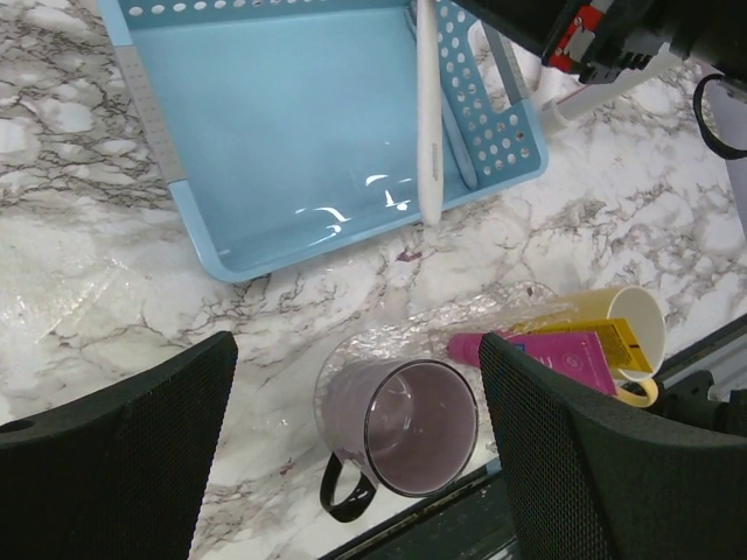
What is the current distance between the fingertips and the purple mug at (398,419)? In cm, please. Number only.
25.0
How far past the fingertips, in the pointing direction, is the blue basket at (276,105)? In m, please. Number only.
0.271
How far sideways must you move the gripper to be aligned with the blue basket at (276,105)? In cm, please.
7.6 to the left
